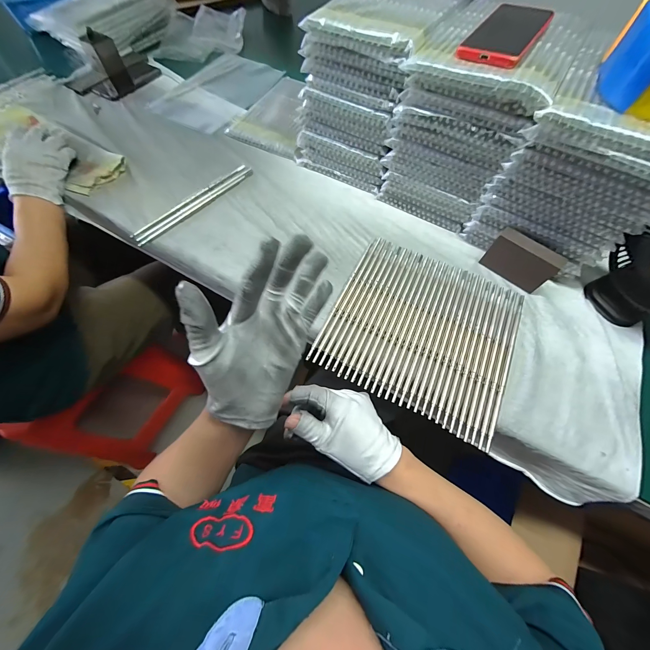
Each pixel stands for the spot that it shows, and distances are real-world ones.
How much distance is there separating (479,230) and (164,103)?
76.8 cm

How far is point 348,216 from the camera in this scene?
53.9 centimetres

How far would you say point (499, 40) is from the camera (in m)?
0.48

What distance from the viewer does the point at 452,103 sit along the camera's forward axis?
1.266 feet

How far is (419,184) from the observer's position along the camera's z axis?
0.50m

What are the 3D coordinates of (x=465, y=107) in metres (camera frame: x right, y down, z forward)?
(0.189, -0.293, 0.381)

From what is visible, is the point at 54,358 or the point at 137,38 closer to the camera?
the point at 54,358

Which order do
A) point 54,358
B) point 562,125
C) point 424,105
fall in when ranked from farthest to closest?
point 54,358
point 424,105
point 562,125

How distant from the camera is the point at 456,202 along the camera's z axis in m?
0.49

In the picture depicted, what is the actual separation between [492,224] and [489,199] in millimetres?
43

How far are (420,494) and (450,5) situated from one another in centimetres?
70.0

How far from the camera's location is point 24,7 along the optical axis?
0.78 metres

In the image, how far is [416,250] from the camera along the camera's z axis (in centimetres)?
50.5

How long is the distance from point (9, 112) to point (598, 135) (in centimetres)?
103.8

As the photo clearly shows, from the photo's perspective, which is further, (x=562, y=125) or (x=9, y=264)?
(x=9, y=264)

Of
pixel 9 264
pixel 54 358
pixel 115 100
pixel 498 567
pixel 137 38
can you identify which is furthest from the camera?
pixel 137 38

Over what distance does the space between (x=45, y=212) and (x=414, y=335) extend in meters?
0.66

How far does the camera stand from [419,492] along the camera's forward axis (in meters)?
0.28

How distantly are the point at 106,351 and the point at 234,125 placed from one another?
1.868 ft

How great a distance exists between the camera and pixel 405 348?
0.41 meters

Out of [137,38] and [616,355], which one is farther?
[137,38]

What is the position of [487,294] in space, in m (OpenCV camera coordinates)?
(0.267, -0.050, 0.465)

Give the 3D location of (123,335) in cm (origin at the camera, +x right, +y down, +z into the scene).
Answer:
(-44.8, 2.3, 62.9)
